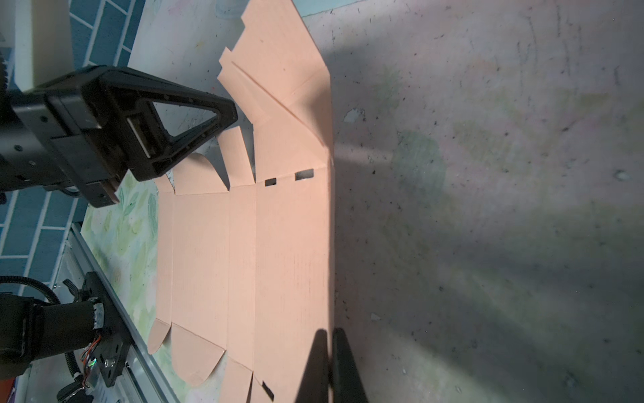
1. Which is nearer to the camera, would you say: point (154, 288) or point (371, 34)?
point (371, 34)
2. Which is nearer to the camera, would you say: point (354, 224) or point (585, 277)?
point (585, 277)
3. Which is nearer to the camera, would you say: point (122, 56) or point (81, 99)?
point (81, 99)
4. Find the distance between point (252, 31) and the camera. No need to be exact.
around 12 cm
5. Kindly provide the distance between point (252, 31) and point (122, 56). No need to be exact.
around 63 cm
